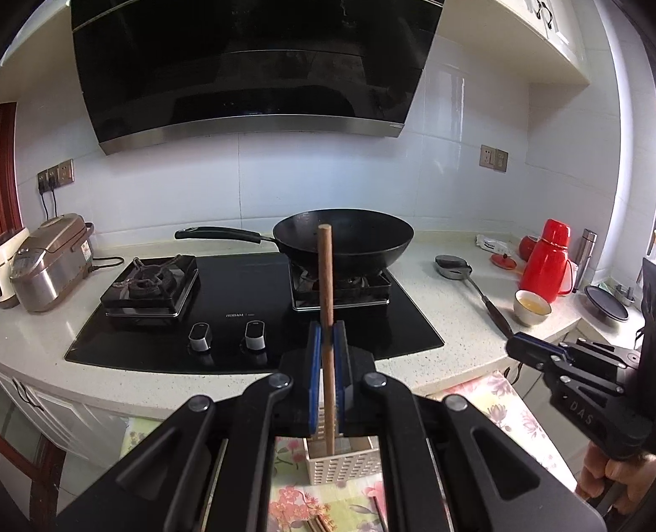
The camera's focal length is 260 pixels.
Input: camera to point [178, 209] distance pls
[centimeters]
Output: approx. 72.9 cm
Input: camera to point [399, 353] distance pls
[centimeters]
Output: approx. 43.2 cm
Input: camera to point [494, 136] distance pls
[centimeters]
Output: approx. 81.1 cm
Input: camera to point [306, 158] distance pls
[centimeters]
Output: approx. 74.8 cm
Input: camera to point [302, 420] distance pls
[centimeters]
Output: approx. 6.3 cm
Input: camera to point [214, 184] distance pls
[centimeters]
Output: approx. 72.3 cm
